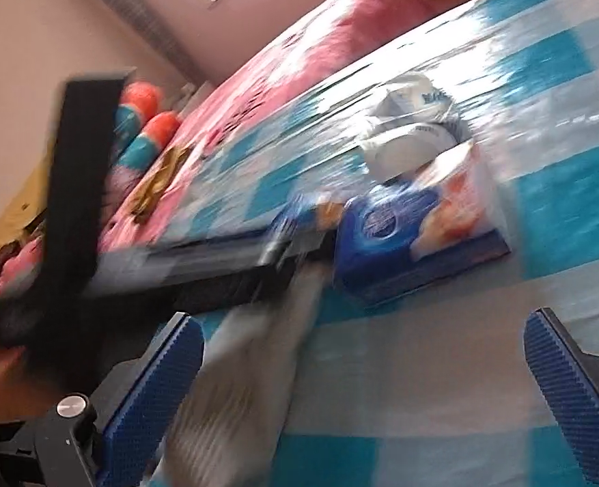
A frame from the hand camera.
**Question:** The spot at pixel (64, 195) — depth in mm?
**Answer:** Somewhere near 140 millimetres.

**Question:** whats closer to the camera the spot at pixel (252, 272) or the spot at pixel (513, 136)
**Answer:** The spot at pixel (252, 272) sits closer.

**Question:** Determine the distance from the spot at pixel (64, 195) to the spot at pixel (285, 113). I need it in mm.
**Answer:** Straight line: 346 millimetres.

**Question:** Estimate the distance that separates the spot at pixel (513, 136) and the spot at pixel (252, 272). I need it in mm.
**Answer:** approx 141 millimetres

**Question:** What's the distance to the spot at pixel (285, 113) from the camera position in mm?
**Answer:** It's 453 millimetres away.

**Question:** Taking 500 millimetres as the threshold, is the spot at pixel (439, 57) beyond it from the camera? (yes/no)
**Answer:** No.

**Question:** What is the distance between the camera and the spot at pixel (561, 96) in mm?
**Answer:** It's about 174 millimetres away.

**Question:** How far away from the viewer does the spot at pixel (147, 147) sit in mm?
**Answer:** About 2153 millimetres.

